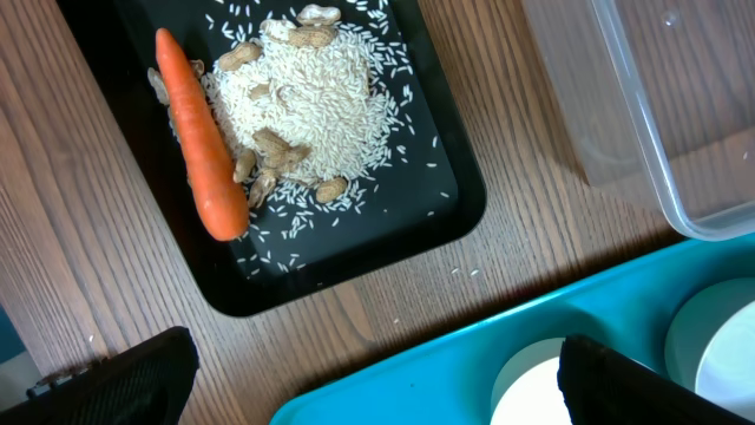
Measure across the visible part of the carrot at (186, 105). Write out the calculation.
Physical size ≈ 13.5 cm
Edges: (159, 30), (234, 238)
Size in pixels = sqrt((234 - 159)^2 + (238 - 30)^2) = 221 px
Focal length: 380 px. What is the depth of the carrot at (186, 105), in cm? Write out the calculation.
Distance = focal length * physical size / size in pixels = 380 * 13.5 / 221 = 23.2 cm
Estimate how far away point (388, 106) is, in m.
0.251
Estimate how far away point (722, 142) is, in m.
0.250
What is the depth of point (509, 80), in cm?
25.0
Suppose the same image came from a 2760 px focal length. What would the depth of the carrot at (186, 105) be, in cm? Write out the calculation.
Distance = focal length * physical size / size in pixels = 2760 * 13.5 / 221 = 168.6 cm
